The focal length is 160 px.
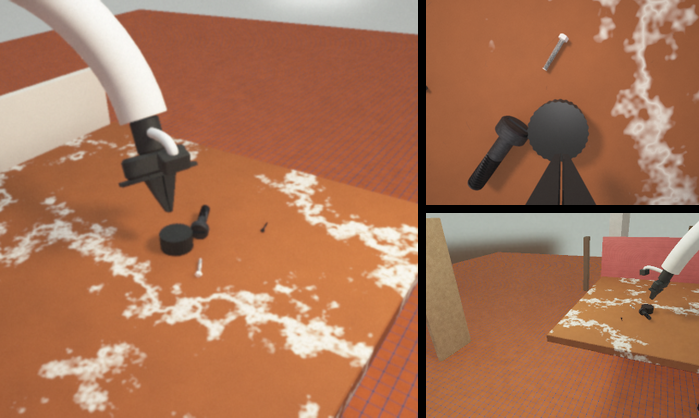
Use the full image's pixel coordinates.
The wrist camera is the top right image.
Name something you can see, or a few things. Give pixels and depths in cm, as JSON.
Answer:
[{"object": "cap", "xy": [558, 129], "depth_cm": 12.9}, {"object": "bolt", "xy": [499, 149], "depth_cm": 13.6}]

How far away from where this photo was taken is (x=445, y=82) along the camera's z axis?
0.507 ft

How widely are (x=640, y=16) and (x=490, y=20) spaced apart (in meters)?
0.14

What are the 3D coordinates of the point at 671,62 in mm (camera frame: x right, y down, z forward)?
(101, -37, 146)

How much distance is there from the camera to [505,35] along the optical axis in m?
0.15

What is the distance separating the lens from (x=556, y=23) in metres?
0.14

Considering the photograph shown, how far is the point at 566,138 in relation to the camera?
129 mm

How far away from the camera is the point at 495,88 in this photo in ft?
0.50

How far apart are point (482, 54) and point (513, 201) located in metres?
0.15

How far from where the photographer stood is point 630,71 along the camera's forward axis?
14.8cm

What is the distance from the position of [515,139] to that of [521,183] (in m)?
0.07

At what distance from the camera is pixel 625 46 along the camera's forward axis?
0.15 m

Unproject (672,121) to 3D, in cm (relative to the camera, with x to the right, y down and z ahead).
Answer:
(10.5, 1.8, 15.1)

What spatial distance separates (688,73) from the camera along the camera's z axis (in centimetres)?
14.6

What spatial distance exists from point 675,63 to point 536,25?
13.5cm

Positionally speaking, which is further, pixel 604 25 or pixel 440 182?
pixel 440 182
